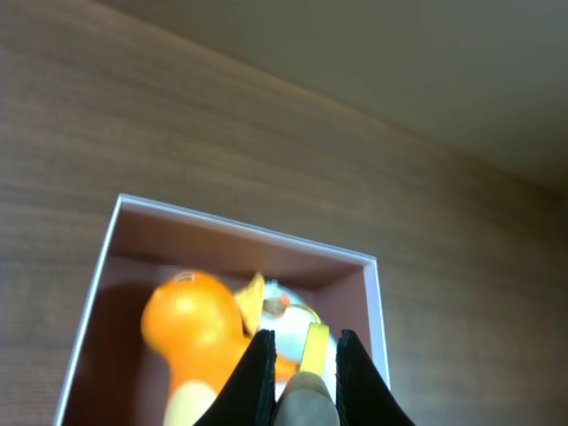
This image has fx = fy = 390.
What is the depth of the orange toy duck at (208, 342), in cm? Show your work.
Actual span: about 5.4 cm
Edge pixels: (161, 354), (243, 334)
Span in the image = sqrt((243 - 161)^2 + (354 - 334)^2) = 84 px
Distance from the camera = focal length * actual span / span in the image = 390 * 5.4 / 84 = 25.1 cm
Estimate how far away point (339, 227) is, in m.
0.429
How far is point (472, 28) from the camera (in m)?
0.445
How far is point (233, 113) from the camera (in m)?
0.419
